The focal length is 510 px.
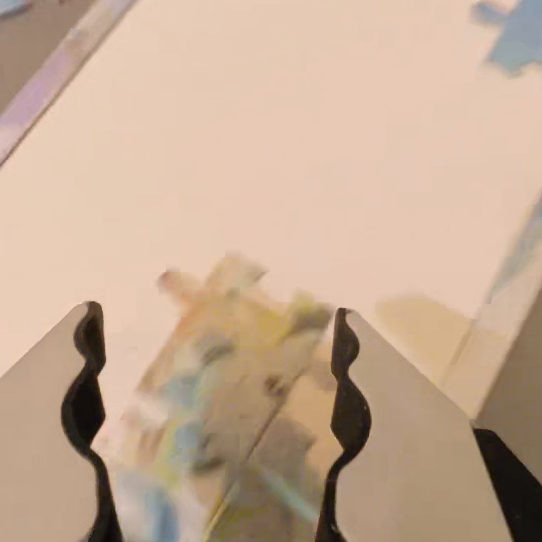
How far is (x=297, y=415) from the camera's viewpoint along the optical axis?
17.6cm

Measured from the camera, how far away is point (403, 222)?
21.2 centimetres

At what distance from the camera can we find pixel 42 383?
9.5 cm

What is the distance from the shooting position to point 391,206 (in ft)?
0.702

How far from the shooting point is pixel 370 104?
232mm

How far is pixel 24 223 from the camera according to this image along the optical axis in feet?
0.632

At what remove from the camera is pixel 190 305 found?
187 millimetres

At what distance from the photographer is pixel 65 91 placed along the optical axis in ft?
0.714
